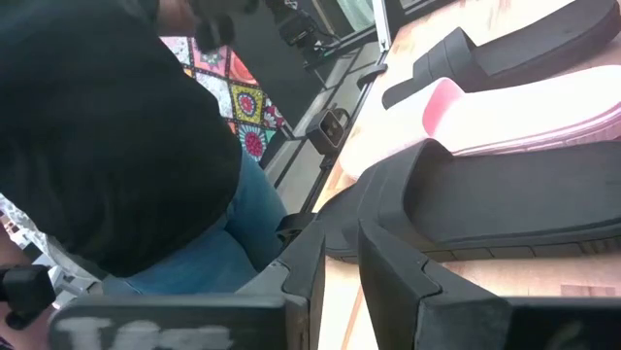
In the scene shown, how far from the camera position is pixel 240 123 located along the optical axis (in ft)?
8.350

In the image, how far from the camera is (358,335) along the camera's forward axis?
22.2 centimetres

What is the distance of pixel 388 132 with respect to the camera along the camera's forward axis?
31.2 centimetres

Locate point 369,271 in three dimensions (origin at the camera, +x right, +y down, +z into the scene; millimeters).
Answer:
(17, 27, 91)

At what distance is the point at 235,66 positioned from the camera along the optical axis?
2.597m

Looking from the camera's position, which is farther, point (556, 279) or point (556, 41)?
point (556, 41)

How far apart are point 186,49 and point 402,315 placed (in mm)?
2563

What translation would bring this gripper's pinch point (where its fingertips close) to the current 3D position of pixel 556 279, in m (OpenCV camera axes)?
(0.129, 0.040, 0.070)

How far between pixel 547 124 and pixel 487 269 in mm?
117

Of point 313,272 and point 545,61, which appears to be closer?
point 313,272

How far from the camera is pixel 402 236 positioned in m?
0.213

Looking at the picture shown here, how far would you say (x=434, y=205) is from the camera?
231mm

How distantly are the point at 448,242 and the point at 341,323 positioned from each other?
0.331 feet

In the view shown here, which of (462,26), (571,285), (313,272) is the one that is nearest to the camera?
(313,272)

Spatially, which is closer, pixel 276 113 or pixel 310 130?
pixel 310 130

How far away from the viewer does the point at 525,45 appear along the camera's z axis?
0.330m

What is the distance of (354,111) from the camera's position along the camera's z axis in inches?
20.35

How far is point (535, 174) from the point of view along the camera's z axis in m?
0.210

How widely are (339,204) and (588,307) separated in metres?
0.246

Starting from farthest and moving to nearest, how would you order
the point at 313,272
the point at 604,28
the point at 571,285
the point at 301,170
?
the point at 301,170 → the point at 604,28 → the point at 571,285 → the point at 313,272

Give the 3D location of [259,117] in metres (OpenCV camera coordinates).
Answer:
(-0.449, -0.509, 2.730)

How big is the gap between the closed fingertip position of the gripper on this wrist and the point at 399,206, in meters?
0.113

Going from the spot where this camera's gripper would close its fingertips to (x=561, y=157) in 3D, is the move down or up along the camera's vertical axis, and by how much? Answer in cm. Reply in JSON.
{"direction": "up", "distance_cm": 3.1}

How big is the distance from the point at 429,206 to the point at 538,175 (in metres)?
0.072

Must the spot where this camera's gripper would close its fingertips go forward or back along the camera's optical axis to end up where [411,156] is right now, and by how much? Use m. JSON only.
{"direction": "forward", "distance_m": 0.133}

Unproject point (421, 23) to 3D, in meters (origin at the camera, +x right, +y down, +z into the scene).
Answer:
(0.228, -0.315, 0.651)

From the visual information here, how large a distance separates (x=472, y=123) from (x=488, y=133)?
22 millimetres
